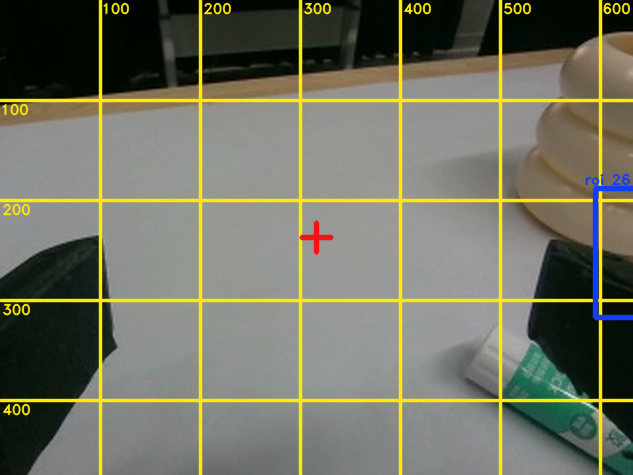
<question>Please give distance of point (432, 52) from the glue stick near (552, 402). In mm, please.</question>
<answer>Around 2762 mm.</answer>
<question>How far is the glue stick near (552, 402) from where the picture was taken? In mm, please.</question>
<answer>It's about 160 mm away.</answer>
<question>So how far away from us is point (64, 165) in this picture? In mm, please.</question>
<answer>It's roughly 281 mm from the lens.</answer>
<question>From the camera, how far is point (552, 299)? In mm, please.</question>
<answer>85 mm or so.</answer>
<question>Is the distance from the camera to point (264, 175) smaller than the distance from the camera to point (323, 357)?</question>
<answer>no</answer>
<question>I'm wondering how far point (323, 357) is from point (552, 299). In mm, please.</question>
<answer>It comes to 116 mm.</answer>
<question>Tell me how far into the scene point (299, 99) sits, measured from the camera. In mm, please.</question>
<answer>398 mm, roughly.</answer>
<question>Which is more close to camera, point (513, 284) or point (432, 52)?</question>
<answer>Point (513, 284) is closer to the camera.</answer>
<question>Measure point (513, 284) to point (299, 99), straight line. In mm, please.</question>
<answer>I'd say 253 mm.</answer>
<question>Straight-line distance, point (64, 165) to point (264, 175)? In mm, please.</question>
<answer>Straight line: 138 mm.</answer>
